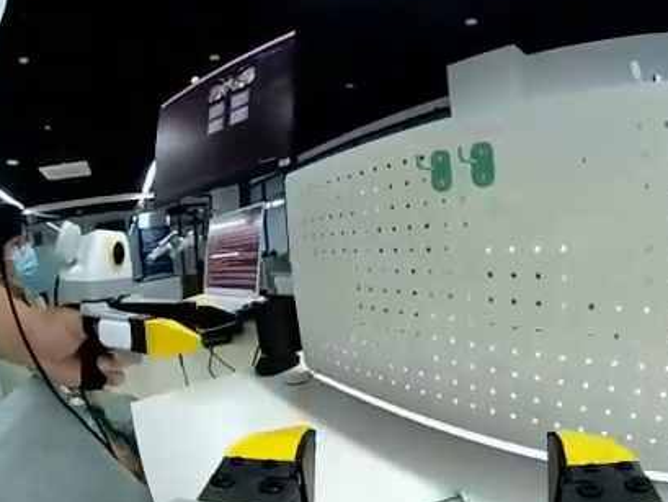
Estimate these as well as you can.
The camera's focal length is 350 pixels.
Locate a desk and estimate the distance from the camera (inches).
(373, 475), 12 inches
